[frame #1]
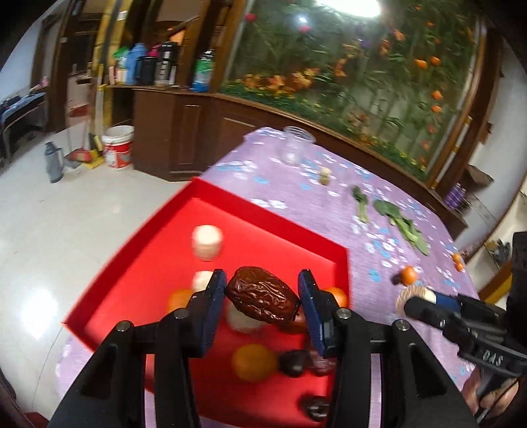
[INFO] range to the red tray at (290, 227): 0.26 m
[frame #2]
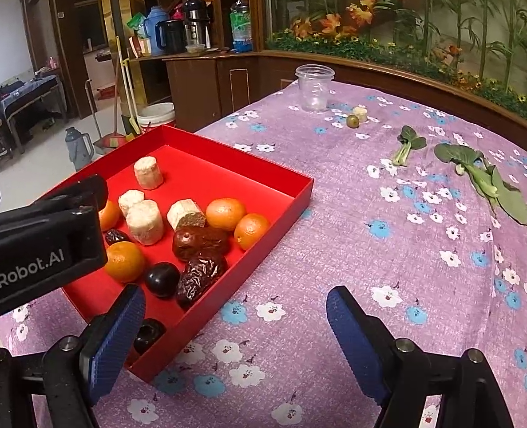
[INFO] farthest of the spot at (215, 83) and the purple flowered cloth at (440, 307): the spot at (215, 83)
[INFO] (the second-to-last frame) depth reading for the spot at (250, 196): 0.34 m
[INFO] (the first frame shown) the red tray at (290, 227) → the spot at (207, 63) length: 1.37 m
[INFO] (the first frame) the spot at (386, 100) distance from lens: 1.03 m
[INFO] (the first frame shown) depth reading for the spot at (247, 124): 1.28 m
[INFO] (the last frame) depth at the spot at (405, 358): 0.07 m
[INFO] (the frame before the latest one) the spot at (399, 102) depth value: 1.01 m
